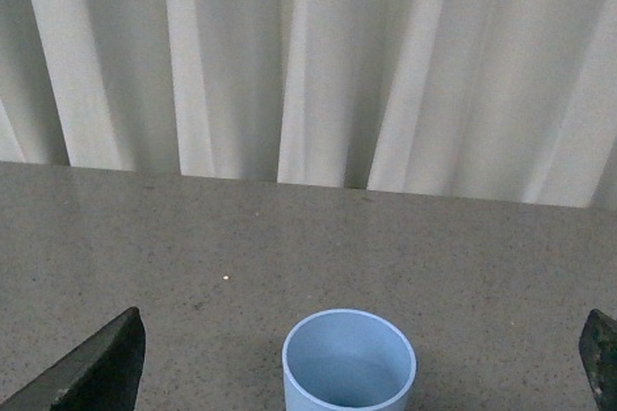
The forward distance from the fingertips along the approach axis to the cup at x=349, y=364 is 7.3 inches.
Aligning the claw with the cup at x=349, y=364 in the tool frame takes 0.8 inches to the right and 7.8 inches down.
